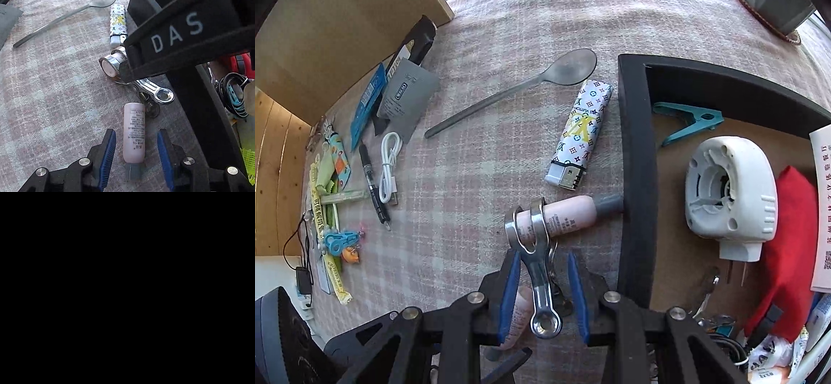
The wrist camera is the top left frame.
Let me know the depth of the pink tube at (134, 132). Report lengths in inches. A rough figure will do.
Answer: 5
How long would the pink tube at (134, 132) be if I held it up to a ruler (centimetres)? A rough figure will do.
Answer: 5
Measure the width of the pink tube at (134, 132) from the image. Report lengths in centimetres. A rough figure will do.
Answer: 2
